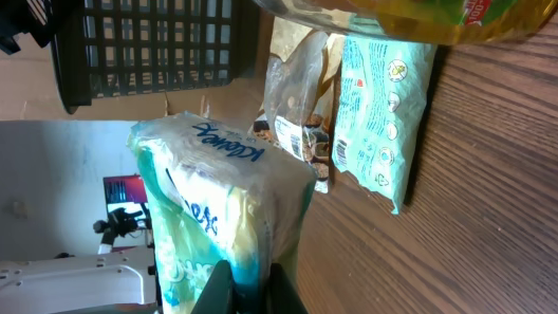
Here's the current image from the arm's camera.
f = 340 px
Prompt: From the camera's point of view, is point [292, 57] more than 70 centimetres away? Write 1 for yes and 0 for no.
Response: 0

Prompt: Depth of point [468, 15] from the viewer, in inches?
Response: 5.5 inches

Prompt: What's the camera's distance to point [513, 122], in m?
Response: 0.172 metres

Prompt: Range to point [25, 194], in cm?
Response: 407.6 centimetres

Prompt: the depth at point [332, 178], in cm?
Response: 34.0 centimetres

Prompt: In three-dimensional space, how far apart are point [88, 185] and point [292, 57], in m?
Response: 4.759 metres

